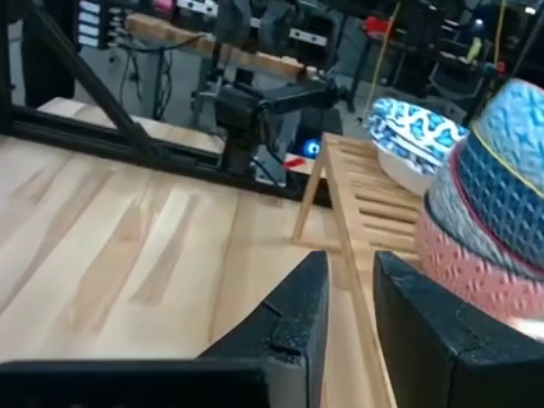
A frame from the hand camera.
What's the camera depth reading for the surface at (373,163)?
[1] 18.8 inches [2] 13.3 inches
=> 1
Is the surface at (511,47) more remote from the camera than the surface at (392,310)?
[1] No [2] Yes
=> 2
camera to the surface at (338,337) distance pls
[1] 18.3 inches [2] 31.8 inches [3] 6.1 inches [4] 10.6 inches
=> 1
